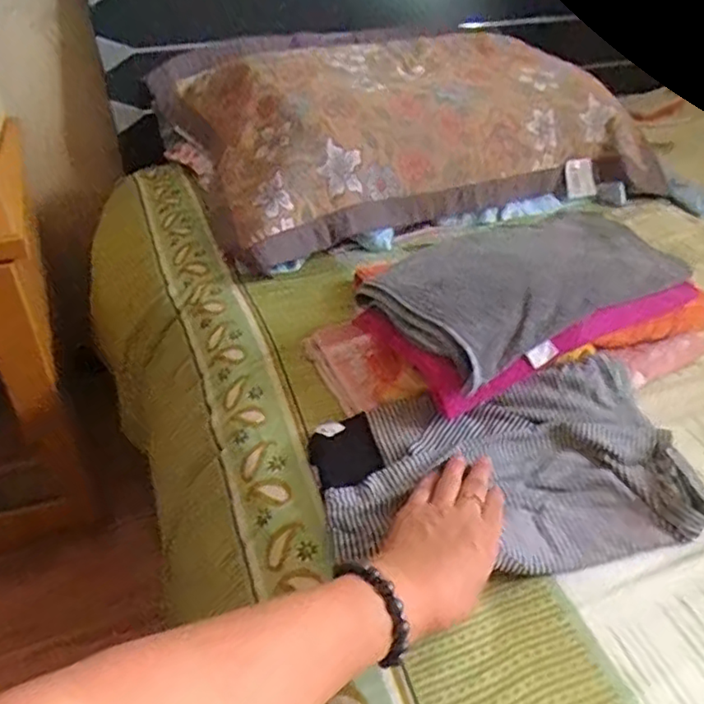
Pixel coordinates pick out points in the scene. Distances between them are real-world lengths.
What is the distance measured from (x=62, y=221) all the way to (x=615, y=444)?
0.825 m

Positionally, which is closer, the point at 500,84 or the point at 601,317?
the point at 601,317

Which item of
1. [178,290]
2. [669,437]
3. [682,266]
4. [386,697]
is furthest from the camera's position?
[178,290]

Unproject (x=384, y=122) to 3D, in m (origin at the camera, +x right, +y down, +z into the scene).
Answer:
(0.042, -0.297, 0.834)

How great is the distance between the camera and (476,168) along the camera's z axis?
0.895 metres

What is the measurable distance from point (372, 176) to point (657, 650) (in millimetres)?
602

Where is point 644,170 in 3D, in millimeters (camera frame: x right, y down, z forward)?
(451, -280, 994)

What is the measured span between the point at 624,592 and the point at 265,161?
638mm

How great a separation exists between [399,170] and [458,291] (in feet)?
0.973

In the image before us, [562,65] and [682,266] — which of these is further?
[562,65]

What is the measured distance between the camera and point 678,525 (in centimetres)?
51.6

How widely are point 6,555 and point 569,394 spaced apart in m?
0.963

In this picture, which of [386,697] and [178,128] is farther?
[178,128]

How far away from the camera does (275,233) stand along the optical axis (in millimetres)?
774

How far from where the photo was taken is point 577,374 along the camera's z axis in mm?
608

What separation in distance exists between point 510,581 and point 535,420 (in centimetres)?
15.4

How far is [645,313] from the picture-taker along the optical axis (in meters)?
0.663

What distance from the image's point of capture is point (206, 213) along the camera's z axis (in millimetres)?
876

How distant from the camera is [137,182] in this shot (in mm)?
970

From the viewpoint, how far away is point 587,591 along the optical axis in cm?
49.4

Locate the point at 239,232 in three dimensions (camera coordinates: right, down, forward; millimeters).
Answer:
(-139, -148, 796)

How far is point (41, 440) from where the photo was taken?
100.4 centimetres

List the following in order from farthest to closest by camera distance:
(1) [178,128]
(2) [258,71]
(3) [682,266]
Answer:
(1) [178,128] → (2) [258,71] → (3) [682,266]
